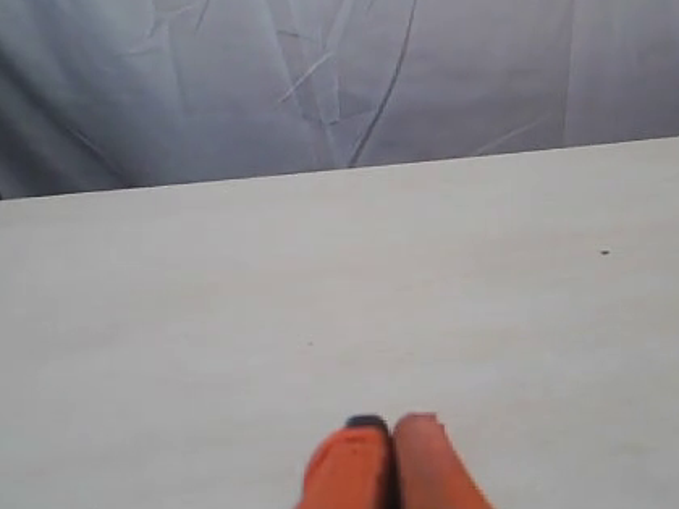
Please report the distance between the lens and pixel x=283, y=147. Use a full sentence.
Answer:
The distance between the lens and pixel x=283, y=147 is 82.9 cm.
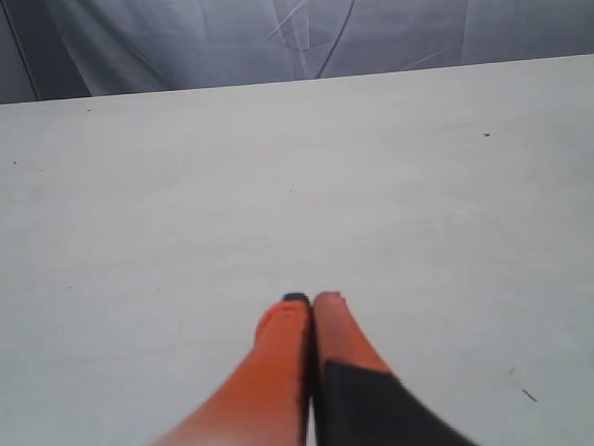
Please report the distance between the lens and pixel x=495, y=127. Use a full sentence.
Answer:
The distance between the lens and pixel x=495, y=127 is 54.3 cm.
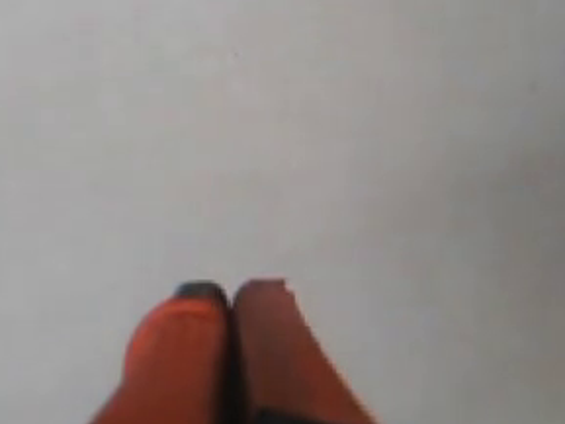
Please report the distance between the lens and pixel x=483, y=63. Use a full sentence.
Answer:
The distance between the lens and pixel x=483, y=63 is 32.2 cm.
